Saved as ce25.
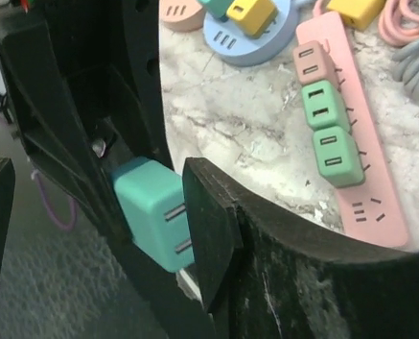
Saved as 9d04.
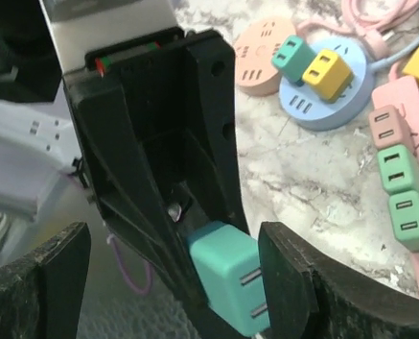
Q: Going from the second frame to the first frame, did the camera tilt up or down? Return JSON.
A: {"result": "down"}
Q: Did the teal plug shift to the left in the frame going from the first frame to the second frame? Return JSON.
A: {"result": "no"}
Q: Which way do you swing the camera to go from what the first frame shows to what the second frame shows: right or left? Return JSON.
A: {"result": "left"}
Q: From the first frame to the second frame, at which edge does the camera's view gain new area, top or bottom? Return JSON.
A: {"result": "top"}
